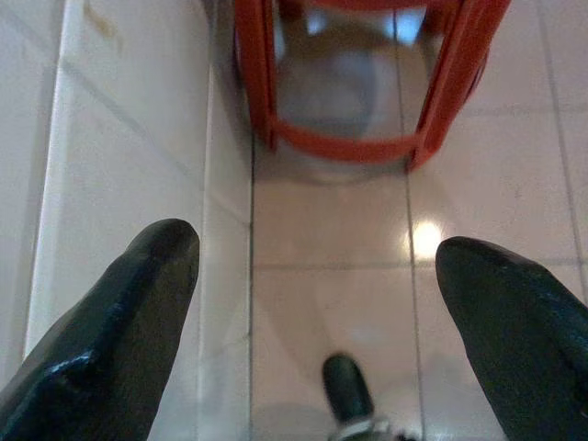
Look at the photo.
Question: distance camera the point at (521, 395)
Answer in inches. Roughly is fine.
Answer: roughly 3 inches

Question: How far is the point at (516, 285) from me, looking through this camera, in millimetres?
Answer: roughly 71 millimetres

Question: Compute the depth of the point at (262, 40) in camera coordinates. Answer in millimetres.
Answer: roughly 492 millimetres

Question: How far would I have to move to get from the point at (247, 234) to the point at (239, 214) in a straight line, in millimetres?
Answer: roughly 66 millimetres

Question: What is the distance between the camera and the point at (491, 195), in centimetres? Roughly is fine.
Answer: roughly 67 centimetres

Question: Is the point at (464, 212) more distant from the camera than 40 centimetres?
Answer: yes

